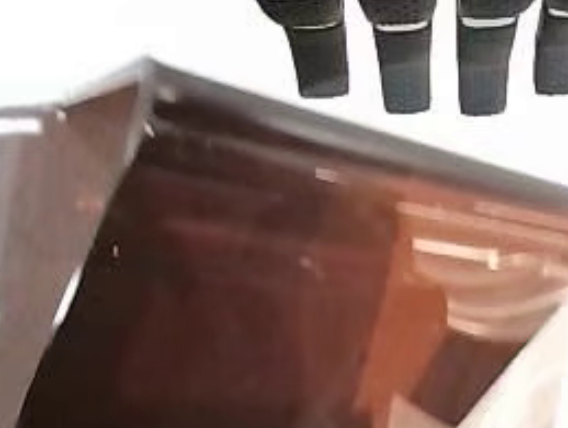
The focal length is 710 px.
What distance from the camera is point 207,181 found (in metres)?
0.301

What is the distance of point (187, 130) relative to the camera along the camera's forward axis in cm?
28.0

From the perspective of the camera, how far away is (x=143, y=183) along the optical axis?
0.976 feet

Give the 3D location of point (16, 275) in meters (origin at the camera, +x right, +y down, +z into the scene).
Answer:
(-0.193, 0.043, 0.595)

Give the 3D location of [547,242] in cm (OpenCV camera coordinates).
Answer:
(13.6, 1.6, 35.1)

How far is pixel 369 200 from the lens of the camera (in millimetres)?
323

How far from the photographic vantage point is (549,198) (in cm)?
33.5

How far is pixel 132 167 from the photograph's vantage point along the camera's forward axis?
290 mm

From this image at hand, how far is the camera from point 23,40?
23.93 inches

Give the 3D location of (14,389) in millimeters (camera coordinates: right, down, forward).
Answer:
(-191, 127, 592)

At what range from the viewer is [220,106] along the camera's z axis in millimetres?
282

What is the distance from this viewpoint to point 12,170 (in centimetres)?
59.8
